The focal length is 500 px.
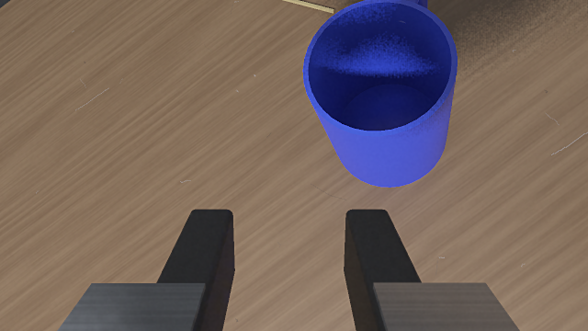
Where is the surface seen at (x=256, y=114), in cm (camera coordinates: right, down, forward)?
(-3.0, -4.1, 40.6)

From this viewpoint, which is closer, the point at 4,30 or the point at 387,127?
the point at 387,127

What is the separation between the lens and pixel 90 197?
0.42 metres

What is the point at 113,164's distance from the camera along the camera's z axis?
42.4cm

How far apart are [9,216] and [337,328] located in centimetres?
29.8

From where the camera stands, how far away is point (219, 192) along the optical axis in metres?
0.39

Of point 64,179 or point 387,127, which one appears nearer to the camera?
point 387,127

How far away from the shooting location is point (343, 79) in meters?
0.35

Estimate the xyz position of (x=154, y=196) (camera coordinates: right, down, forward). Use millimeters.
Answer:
(-113, 25, 407)

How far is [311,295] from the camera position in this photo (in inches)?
13.98

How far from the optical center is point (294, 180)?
1.255 feet

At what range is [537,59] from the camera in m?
0.36

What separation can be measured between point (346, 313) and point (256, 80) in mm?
197

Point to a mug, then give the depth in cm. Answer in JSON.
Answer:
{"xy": [383, 88], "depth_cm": 38.2}

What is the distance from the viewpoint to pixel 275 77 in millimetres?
412

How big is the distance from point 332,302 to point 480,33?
229 millimetres

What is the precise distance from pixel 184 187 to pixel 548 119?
0.28 m

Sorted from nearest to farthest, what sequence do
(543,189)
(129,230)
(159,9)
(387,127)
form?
(543,189), (387,127), (129,230), (159,9)
